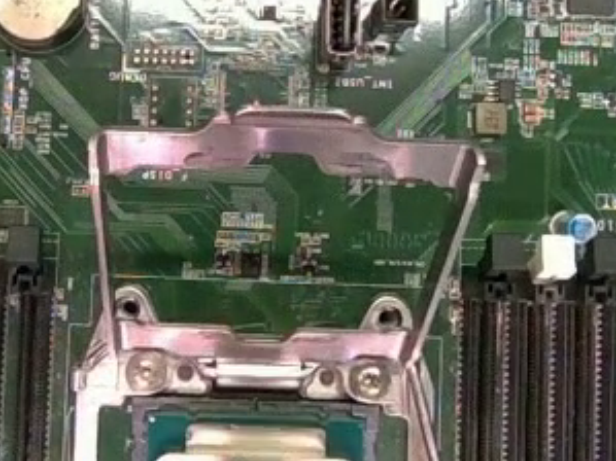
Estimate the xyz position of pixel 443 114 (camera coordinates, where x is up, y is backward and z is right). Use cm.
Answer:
(2.6, -18.3, 2.9)

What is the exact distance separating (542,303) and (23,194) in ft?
0.367

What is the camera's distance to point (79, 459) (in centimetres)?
16.8

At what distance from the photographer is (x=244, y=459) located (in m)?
0.168

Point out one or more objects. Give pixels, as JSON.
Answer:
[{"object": "cpu cover", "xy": [281, 128]}]

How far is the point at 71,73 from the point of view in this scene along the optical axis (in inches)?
6.79

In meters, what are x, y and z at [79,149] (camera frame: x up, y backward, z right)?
(0.018, -0.173, -0.050)

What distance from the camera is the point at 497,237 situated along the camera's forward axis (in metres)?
0.165

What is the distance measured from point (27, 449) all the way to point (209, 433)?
3.8cm

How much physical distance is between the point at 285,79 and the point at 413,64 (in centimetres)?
2.8

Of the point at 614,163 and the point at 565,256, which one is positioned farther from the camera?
the point at 614,163

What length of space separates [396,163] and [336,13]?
0.175ft

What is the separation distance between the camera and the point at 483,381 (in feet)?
0.589

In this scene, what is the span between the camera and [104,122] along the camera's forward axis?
0.570 ft

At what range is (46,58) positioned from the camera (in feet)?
0.564

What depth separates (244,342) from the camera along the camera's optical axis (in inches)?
6.78
